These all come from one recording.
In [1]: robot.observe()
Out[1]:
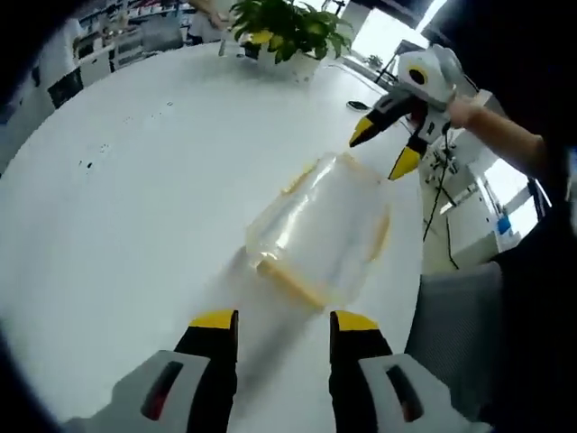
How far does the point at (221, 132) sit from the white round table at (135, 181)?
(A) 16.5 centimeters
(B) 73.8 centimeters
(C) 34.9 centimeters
(A) 16.5 centimeters
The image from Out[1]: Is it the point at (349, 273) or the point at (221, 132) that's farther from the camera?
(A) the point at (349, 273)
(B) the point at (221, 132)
(B) the point at (221, 132)
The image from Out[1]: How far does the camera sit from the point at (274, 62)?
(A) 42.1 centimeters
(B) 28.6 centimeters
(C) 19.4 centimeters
(A) 42.1 centimeters
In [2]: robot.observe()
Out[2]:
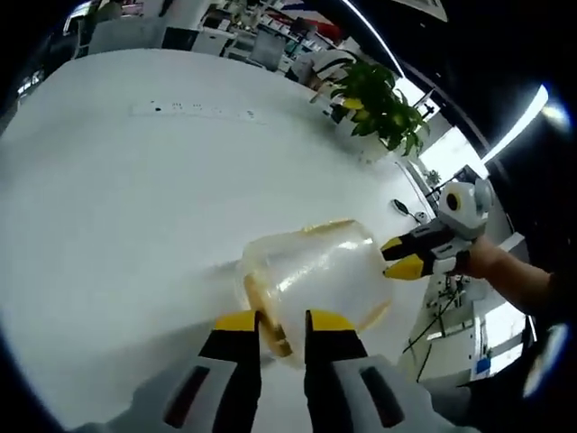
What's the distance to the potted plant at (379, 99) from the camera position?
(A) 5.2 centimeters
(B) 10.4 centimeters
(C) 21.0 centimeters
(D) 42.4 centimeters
(D) 42.4 centimeters
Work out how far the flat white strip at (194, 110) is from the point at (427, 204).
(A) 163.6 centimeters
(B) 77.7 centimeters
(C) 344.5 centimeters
(A) 163.6 centimeters
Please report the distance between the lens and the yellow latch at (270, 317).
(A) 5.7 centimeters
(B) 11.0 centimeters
(B) 11.0 centimeters
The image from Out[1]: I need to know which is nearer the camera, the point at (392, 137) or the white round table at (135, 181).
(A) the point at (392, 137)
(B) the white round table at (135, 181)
(B) the white round table at (135, 181)
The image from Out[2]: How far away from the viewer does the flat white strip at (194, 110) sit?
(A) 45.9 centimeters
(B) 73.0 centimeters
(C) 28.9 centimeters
(C) 28.9 centimeters
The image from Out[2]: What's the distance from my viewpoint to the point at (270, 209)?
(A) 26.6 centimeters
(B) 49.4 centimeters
(A) 26.6 centimeters
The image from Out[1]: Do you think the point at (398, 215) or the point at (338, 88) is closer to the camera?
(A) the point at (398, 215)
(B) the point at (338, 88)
(A) the point at (398, 215)
